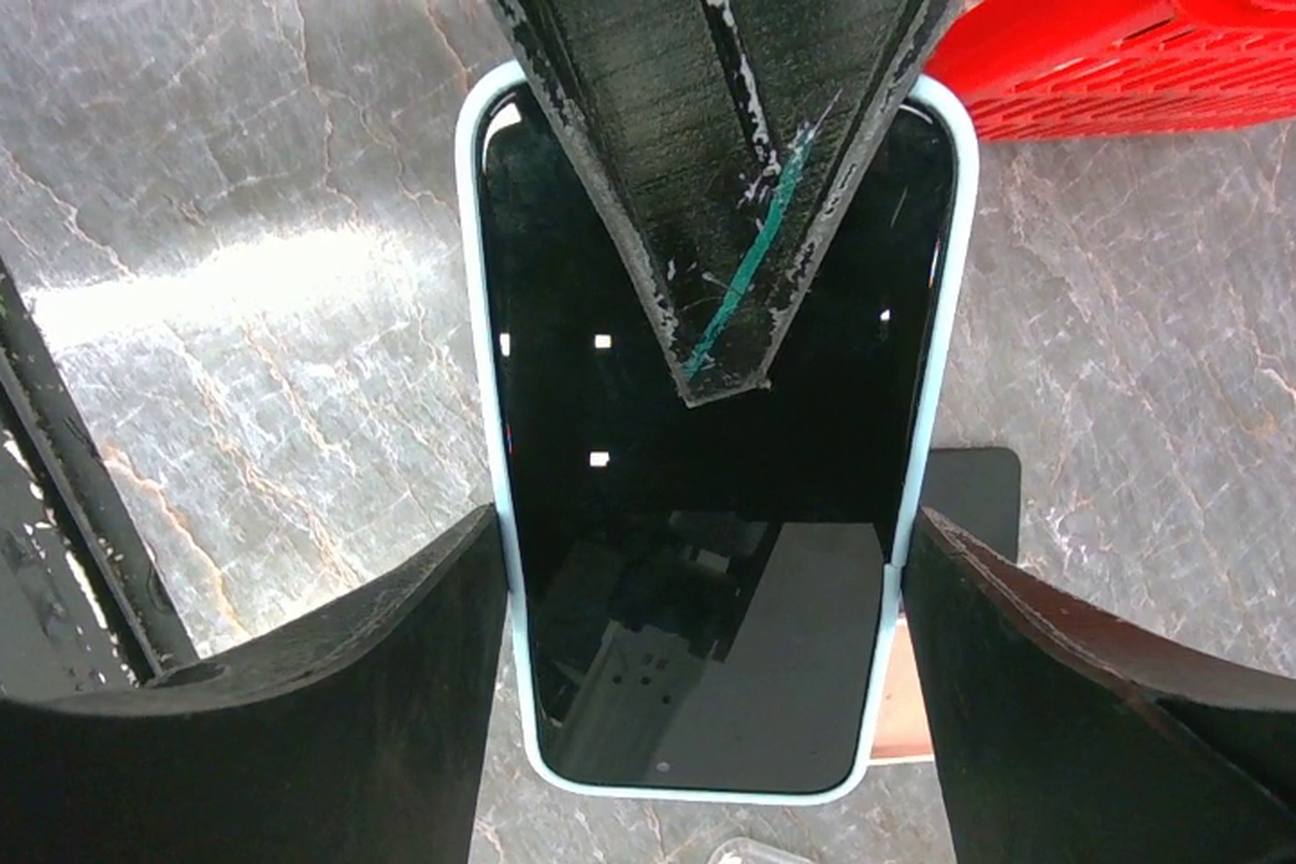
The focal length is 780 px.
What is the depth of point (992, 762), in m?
0.099
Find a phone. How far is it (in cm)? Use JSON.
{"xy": [704, 522], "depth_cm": 14.0}
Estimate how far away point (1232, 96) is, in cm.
31.1
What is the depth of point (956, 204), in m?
0.114
